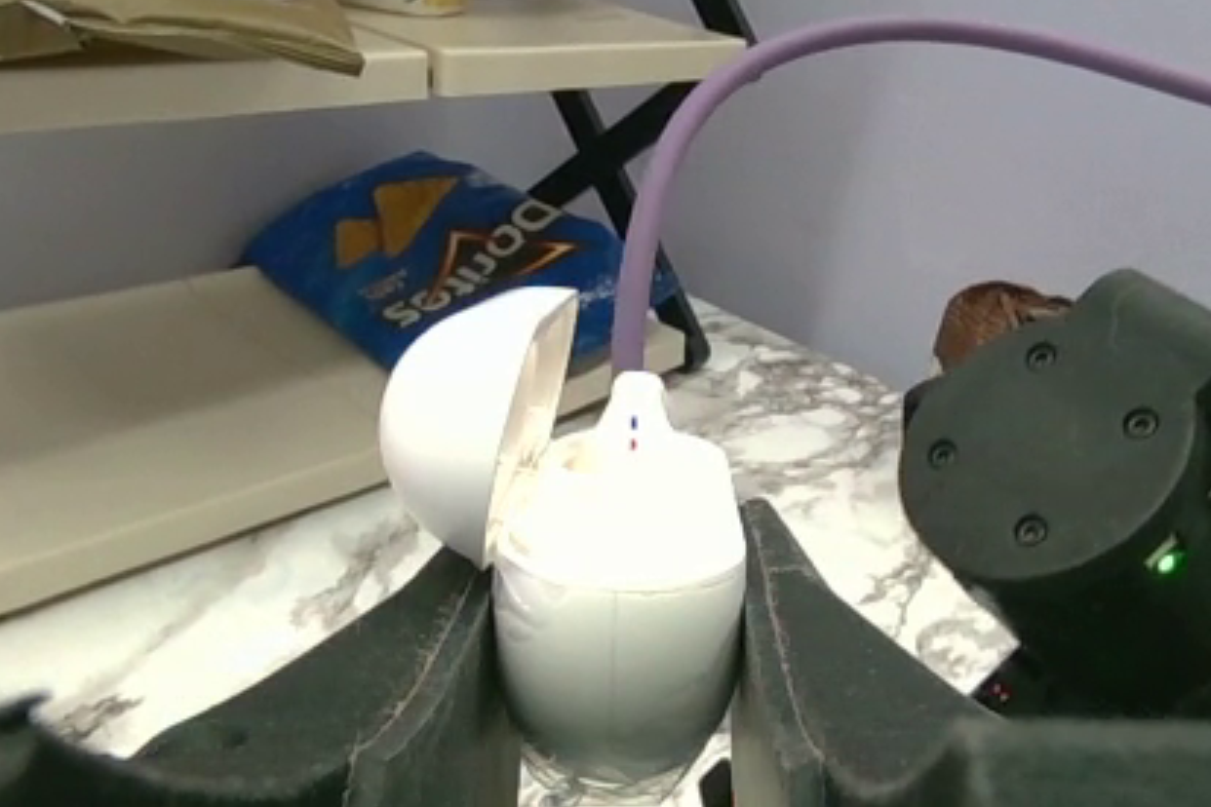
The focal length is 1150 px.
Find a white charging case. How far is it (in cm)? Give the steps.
Location: (604, 530)
Opposite edges: (477, 307), (697, 753)
Span in the image = √((697 - 477)² + (753 - 307)²) = 497 px
Real span ≈ 4.6 cm
Depth = focal length × real span / span in the image = 1150 × 4.6 / 497 = 10.6 cm
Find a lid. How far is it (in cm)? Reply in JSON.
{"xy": [469, 404], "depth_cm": 10.3}
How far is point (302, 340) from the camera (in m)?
0.700
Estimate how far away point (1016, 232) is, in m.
0.809
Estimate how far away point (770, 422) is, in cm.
76.4
